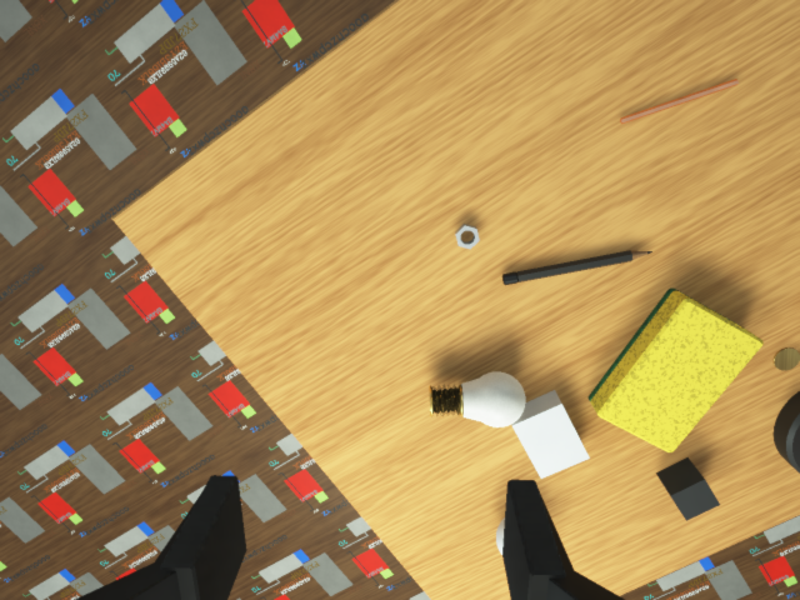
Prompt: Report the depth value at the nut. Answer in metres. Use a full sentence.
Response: From the viewpoint of this photo, the nut is 0.412 m away.

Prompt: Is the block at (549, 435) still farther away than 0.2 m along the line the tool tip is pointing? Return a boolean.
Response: true

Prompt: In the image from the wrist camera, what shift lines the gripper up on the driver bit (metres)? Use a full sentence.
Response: In the plane perpendicular to the gripper's axis, the tool must move to align with the driver bit by 0.189 m right and 0.098 m up.

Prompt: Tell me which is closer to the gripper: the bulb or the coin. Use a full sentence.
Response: The jaws are nearer to one of the bulb and the coin, namely the bulb.

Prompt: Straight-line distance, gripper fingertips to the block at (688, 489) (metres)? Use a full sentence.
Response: Right now, the block at (688, 489) is 0.409 m from the gripper tips.

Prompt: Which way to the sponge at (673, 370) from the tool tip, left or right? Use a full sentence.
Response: The side of the gripper that the sponge at (673, 370) is on is the right.

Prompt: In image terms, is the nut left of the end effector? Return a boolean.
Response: false

